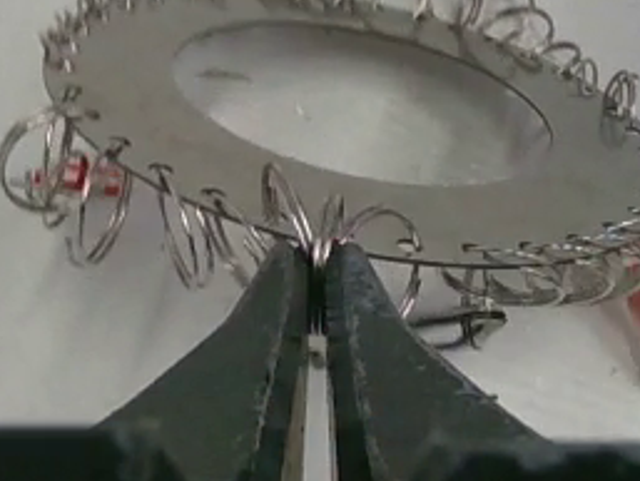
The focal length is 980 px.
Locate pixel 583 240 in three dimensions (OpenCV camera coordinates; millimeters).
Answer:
(46, 0, 170)

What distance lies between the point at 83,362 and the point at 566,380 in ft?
0.42

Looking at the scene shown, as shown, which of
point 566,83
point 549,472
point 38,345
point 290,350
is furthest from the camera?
point 38,345

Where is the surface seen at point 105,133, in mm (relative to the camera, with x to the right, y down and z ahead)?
(-37, -19, 170)

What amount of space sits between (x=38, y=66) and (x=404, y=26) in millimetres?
107

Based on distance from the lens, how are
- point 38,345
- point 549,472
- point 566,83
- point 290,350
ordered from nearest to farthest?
point 549,472 → point 290,350 → point 566,83 → point 38,345

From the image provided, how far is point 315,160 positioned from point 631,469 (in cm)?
24.0

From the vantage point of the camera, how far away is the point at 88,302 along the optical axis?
0.27 m

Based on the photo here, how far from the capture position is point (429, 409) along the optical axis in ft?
0.28

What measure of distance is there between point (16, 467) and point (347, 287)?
0.09 m

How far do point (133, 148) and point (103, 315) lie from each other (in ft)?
0.35

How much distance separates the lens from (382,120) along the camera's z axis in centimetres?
27.4

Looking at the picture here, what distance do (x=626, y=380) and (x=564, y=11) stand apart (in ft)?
0.34

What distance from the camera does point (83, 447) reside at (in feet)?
0.12

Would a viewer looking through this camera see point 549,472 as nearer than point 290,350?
Yes

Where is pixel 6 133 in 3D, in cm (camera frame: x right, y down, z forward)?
(-8.9, -3.1, 27.7)

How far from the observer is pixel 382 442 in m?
0.08

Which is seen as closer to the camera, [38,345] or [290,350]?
[290,350]

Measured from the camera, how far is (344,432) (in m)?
0.08

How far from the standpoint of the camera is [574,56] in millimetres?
270

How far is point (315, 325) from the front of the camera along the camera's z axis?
0.12 m

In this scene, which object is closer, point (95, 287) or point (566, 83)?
point (566, 83)

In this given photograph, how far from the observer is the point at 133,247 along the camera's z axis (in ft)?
0.89
